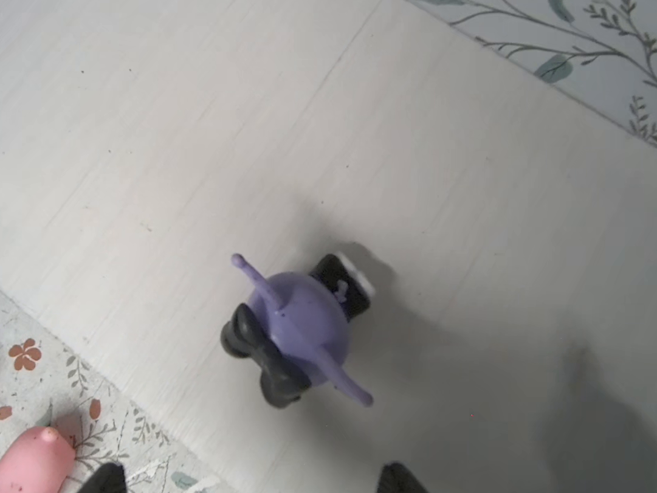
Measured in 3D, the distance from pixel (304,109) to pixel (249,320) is 10 cm.
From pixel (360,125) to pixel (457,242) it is 6 cm.
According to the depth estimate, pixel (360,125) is 18 cm from the camera.
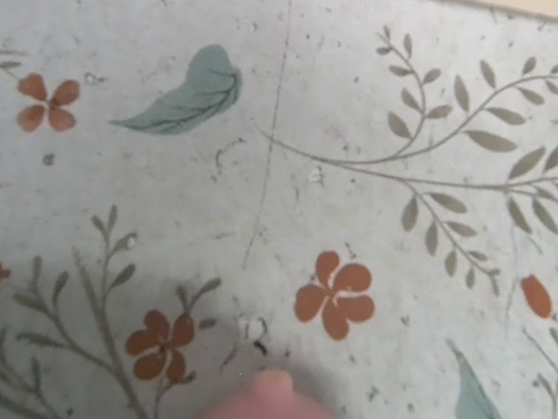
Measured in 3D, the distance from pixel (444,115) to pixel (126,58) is 7 cm.
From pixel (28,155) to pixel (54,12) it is 3 cm.
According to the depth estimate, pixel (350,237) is 12 cm from the camera.
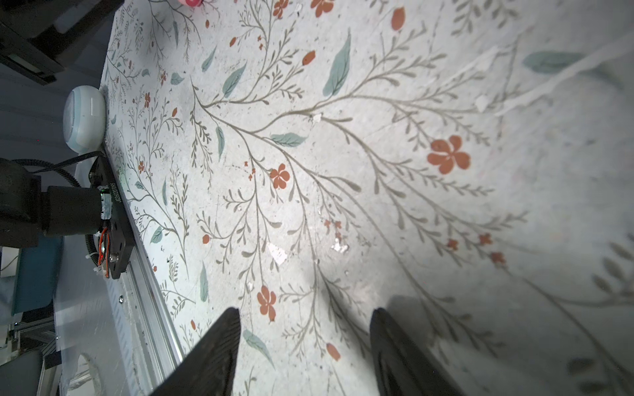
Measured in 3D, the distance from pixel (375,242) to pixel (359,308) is 3 cm.
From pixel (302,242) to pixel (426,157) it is 7 cm.
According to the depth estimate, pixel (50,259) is 56 cm from the camera.
